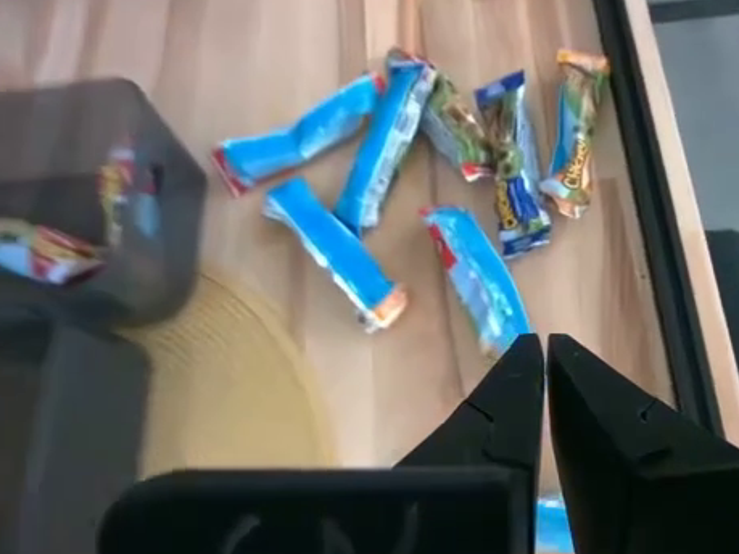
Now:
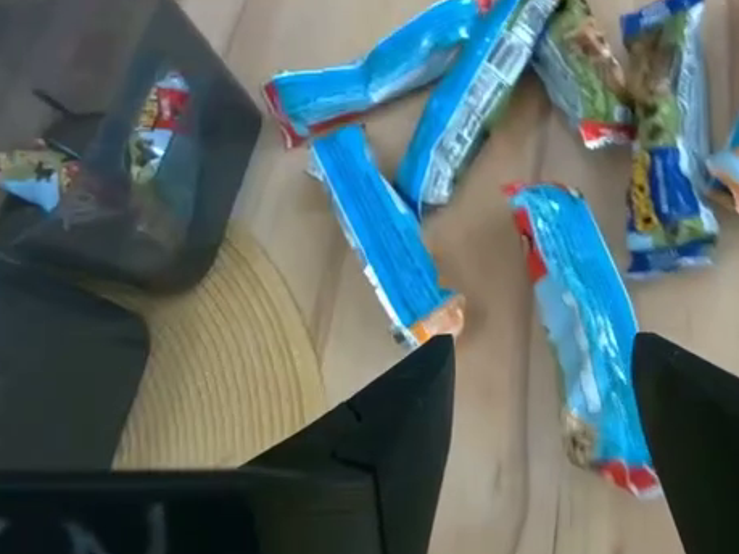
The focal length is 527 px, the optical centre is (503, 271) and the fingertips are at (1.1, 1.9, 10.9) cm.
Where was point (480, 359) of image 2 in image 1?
[418, 321]
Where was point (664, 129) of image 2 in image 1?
[512, 166]
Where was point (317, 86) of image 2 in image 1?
[258, 149]
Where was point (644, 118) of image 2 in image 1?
[500, 160]
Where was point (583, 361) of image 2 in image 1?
[487, 310]
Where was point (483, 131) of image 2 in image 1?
[394, 174]
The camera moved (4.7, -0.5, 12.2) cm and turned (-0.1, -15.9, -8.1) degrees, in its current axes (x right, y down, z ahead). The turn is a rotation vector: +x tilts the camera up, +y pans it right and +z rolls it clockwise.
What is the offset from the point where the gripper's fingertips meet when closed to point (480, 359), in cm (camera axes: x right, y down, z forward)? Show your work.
Match in image 1: (418, 321)
Lens distortion: small
With the camera's turn undone = (418, 321) rotated by (0.1, 15.9, 8.1) degrees = (559, 318)
Parallax in x = 559 - 480 = 79 px
Pixels from centre = 559 - 503 = 56 px
Depth = (focal length * move right - pixels from centre * move ahead) / parallax = (527 * 4.7 - 56 * 12.2) / 79 = (2476.9 - 683.2) / 79 = 1793.7 / 79 = 22.7 cm
Right of the camera = (x - centre x) * depth / focal length = (480 - 503) * 22.7 / 527 = -1.0 cm
Down from the camera = (y - centre y) * depth / focal length = (359 - 271) * 22.7 / 527 = 3.8 cm
Offset = (right, down, depth) - fingertips = (-1.0, 3.8, 22.7) - (1.1, 1.9, 10.9) = (-2.1, 1.9, 11.8) cm
Between the fingers? no
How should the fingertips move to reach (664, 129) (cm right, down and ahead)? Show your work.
Match in image 1: (512, 166)
Lens distortion: small
With the camera's turn undone = (512, 166) rotated by (0.1, 15.9, 8.1) degrees = (678, 173)
Parallax in y = 173 - 129 = 44 px
Pixels from centre = 173 - 271 = -98 px
Depth = (focal length * move down - pixels from centre * move ahead) / parallax = (527 * (-0.5) - (-98) * 12.2) / 44 = (-263.5 - (-1195.6)) / 44 = 932.1 / 44 = 21.2 cm
Right of the camera = (x - centre x) * depth / focal length = (664 - 503) * 21.2 / 527 = 6.5 cm
Down from the camera = (y - centre y) * depth / focal length = (129 - 271) * 21.2 / 527 = -5.7 cm
Offset = (right, down, depth) - fingertips = (6.5, -5.7, 21.2) - (1.1, 1.9, 10.9) = (5.4, -7.6, 10.3) cm
Between the fingers? no
